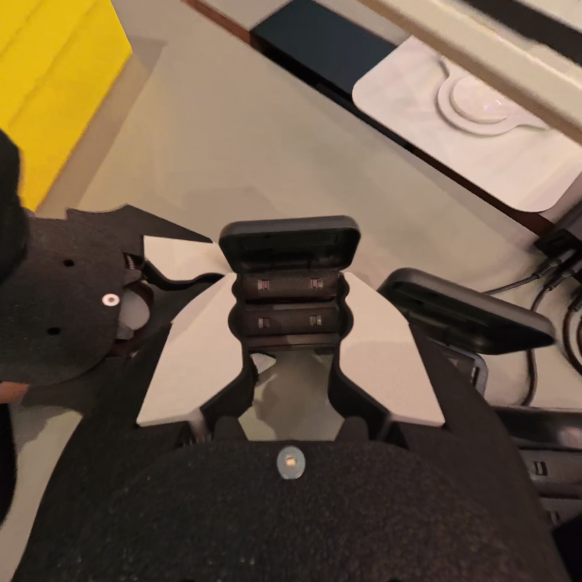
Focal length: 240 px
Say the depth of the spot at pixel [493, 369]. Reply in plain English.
Approximately 18.4 centimetres.
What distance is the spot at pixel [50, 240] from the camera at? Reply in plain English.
Approximately 10.7 centimetres.
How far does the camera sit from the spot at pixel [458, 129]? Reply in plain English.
Estimated at 24.4 centimetres.
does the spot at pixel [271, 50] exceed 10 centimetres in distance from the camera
Yes
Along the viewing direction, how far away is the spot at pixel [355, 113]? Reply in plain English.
Roughly 26.5 centimetres.
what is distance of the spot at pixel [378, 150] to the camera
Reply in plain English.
Roughly 24.4 centimetres.
